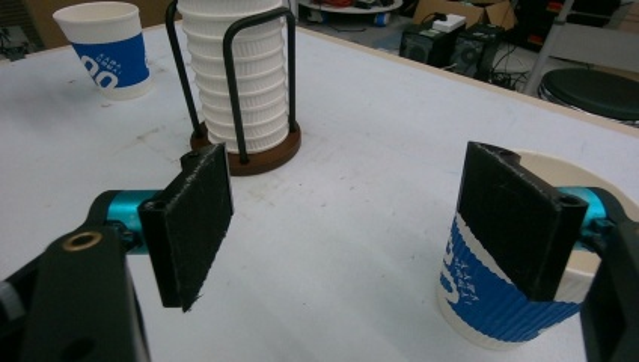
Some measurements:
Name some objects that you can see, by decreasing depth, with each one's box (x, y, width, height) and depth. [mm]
1. black round stool: [538, 68, 101, 59], 903 mm
2. blue white paper cup: [53, 2, 99, 98], 343 mm
3. black wire cup holder: [166, 0, 135, 176], 287 mm
4. stack of white cups: [178, 0, 110, 154], 244 mm
5. blue white paper cup: [437, 151, 202, 199], 162 mm

